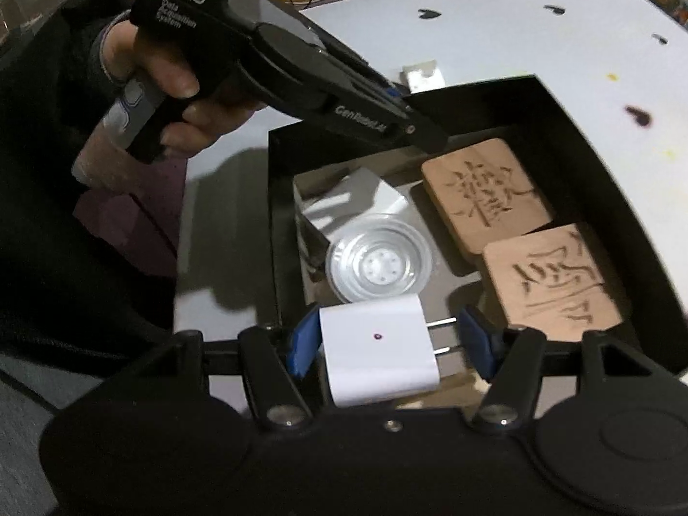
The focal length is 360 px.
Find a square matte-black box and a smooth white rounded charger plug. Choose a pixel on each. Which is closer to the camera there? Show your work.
Square matte-black box: at (586, 180), depth ≈ 18.7 cm
Smooth white rounded charger plug: at (378, 351), depth ≈ 11.7 cm
Depths: 11.7 < 18.7
Closer to the camera: smooth white rounded charger plug
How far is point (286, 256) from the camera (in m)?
0.176
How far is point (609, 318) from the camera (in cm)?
15.5
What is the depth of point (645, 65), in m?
0.324
